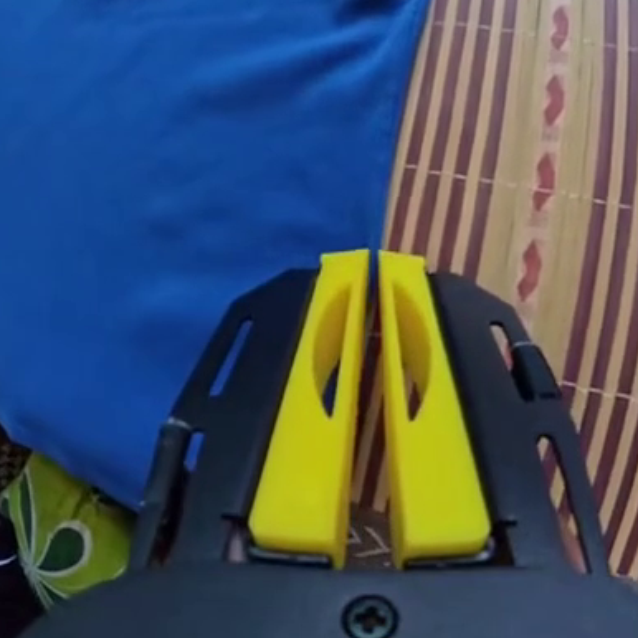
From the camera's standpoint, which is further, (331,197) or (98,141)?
(98,141)

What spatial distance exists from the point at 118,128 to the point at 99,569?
61.6 centimetres

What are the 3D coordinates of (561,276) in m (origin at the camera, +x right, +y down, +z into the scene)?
(0.136, -0.022, 0.237)

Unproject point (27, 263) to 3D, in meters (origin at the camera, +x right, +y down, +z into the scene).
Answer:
(-0.278, -0.045, 0.394)

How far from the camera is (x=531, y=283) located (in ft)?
0.800

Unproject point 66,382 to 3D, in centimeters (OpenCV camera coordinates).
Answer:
(-22.0, 5.9, 37.5)

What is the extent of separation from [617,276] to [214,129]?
0.286 metres

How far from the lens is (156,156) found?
1.103 feet

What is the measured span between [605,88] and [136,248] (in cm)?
34.7

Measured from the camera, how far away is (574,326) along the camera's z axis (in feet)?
0.768

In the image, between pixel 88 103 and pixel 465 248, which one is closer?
pixel 465 248

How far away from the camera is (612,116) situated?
0.726ft

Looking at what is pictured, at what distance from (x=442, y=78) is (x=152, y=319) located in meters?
0.264

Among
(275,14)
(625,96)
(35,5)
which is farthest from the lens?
(35,5)

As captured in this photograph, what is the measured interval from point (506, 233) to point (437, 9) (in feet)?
0.533

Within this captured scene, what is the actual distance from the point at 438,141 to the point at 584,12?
135mm

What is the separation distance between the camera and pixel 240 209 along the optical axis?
1.011 ft

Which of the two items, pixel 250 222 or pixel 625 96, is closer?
pixel 625 96

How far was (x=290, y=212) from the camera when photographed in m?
0.294

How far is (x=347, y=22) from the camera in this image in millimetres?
276

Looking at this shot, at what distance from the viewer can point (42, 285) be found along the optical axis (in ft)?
1.265

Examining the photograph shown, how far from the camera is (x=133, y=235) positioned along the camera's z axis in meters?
0.344

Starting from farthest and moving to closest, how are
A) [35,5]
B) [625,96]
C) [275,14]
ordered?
[35,5] → [275,14] → [625,96]
